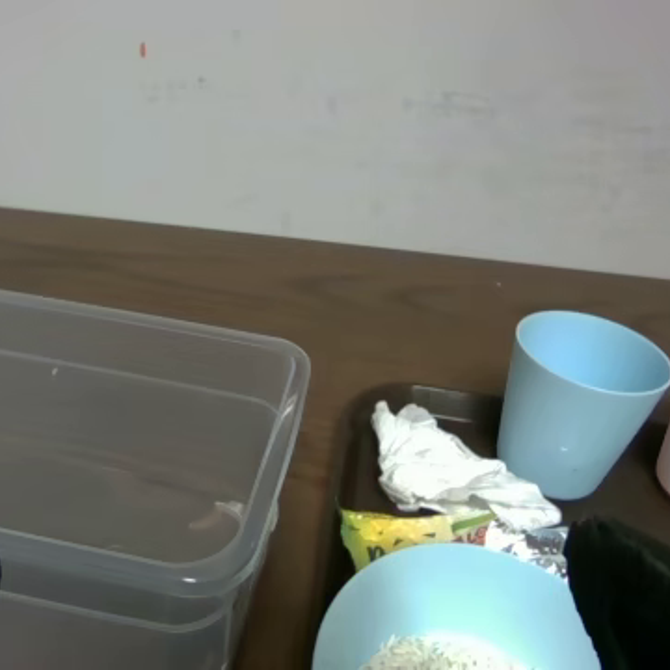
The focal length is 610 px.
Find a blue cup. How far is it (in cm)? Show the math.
Position in the image: (598, 415)
Endpoints: (512, 359), (630, 440)
Span in pixels = sqrt((630 - 512)**2 + (440 - 359)**2) = 143 px
Actual span ~ 6.9 cm
Distance from the camera = focal length * actual span / span in pixels = 610 * 6.9 / 143 = 29.4 cm
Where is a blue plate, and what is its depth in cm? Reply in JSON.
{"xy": [456, 589], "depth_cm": 23.7}
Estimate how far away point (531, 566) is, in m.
0.23
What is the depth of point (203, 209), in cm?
61.3
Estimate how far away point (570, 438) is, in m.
0.30
